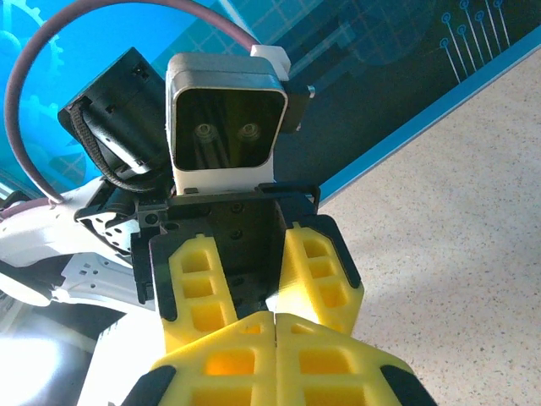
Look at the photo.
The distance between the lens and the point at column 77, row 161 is 63.9 centimeters.
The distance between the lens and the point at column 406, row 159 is 63.1 centimeters.
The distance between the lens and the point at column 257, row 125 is 13.8 centimeters.
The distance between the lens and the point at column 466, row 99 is 64.5 centimeters.
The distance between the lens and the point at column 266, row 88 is 12.3 centimeters.
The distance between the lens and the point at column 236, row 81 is 12.1 centimeters.
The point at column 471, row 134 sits 56.8 centimeters from the camera.
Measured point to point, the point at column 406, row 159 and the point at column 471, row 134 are 11.4 centimeters apart.
